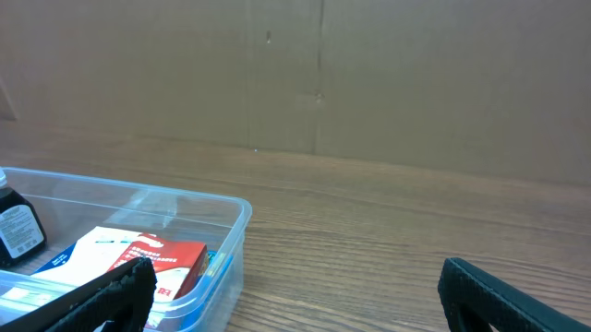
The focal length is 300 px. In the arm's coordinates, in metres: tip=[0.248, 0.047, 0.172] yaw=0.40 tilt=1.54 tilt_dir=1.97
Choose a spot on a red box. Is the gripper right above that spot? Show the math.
Red box: at (167, 263)
Going straight down, the gripper lands: below the picture
Offset right in the picture ≈ -0.107 m
Offset up in the picture ≈ 0.127 m
Picture right, in the arm's axes = (cos(yaw), sin(yaw)) = (cos(0.40), sin(0.40)) = (0.921, 0.389)
Picture up, in the arm's axes = (-sin(yaw), cos(yaw)) = (-0.389, 0.921)
Move = offset right * picture right + offset up * picture up = -0.107 * (0.921, 0.389) + 0.127 * (-0.389, 0.921) = (-0.148, 0.075) m
Target = tip + move = (0.248, 0.047) + (-0.148, 0.075) = (0.100, 0.122) m
Distance to move = sqrt((-0.148)^2 + 0.075^2) = 0.166 m
Lined up (within 0.02 m)? 0.166 >= 0.02, so no
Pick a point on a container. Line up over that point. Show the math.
Container: at (235, 242)
Going straight down, the gripper lands: below the picture
Offset right in the picture ≈ -0.043 m
Offset up in the picture ≈ 0.119 m
Picture right, in the arm's axes = (cos(yaw), sin(yaw)) = (cos(0.40), sin(0.40)) = (0.921, 0.389)
Picture up, in the arm's axes = (-sin(yaw), cos(yaw)) = (-0.389, 0.921)
Move = offset right * picture right + offset up * picture up = -0.043 * (0.921, 0.389) + 0.119 * (-0.389, 0.921) = (-0.086, 0.093) m
Target = tip + move = (0.248, 0.047) + (-0.086, 0.093) = (0.162, 0.140) m
Distance to move = sqrt((-0.086)^2 + 0.093^2) = 0.127 m
Lined up to begin with (within 0.02 m)? 0.127 >= 0.02, so no
